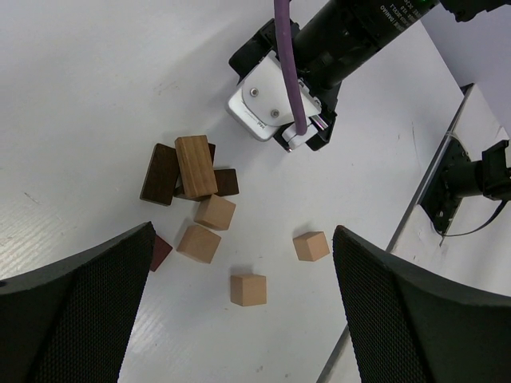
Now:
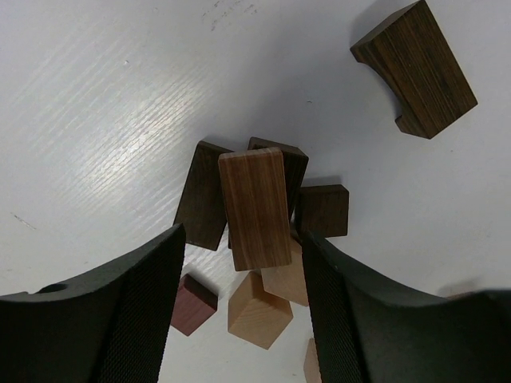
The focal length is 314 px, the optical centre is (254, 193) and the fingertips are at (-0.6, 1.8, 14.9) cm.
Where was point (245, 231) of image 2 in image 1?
[193, 173]
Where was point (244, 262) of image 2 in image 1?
[194, 189]
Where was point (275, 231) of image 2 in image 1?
[208, 173]
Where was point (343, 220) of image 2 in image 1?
[235, 184]
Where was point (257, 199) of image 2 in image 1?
[197, 155]
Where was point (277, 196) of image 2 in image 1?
[206, 155]
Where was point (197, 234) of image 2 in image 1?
[159, 194]
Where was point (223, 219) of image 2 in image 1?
[174, 183]
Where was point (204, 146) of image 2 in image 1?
[160, 144]
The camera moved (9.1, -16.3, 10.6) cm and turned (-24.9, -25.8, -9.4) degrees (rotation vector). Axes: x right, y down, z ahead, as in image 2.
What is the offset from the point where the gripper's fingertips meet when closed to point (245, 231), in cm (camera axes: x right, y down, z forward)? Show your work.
Same point in image 1: (193, 173)
Lens distortion: small
With the camera's turn undone = (193, 173) rotated by (24.9, 25.8, 9.4) degrees = (358, 19)
Shift in y = 19 - 231 = -212 px
Pixels from centre = 19 - 193 = -174 px
Depth = (focal length · move down - pixels from centre · move ahead) / shift = (314 · (-16.3) - (-174) · 10.6) / (-212) = (-5118.2 - (-1844.4)) / (-212) = -3273.8 / (-212) = 15.4 cm
Right of the camera = (x - centre x) · depth / focal length = (245 - 254) · 15.4 / 314 = -0.4 cm
Down from the camera = (y - centre y) · depth / focal length = (231 - 193) · 15.4 / 314 = 1.9 cm
Offset = (right, down, depth) - fingertips = (-0.4, 1.9, 15.4) - (-0.6, 1.8, 14.9) = (0.2, 0.1, 0.5) cm
Is that point where the fingertips would close? yes
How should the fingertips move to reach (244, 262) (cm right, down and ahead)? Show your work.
Same point in image 1: (194, 189)
Lens distortion: small
With the camera's turn undone = (194, 189) rotated by (24.9, 25.8, 9.4) degrees = (356, 40)
Shift in y = 40 - 262 = -222 px
Pixels from centre = 40 - 193 = -153 px
Depth = (focal length · move down - pixels from centre · move ahead) / shift = (314 · (-16.3) - (-153) · 10.6) / (-222) = (-5118.2 - (-1621.8)) / (-222) = -3496.4 / (-222) = 15.7 cm
Right of the camera = (x - centre x) · depth / focal length = (244 - 254) · 15.7 / 314 = -0.5 cm
Down from the camera = (y - centre y) · depth / focal length = (262 - 193) · 15.7 / 314 = 3.4 cm
Offset = (right, down, depth) - fingertips = (-0.5, 3.4, 15.7) - (-0.6, 1.8, 14.9) = (0.1, 1.6, 0.8) cm
Is that point where the fingertips would close? maybe
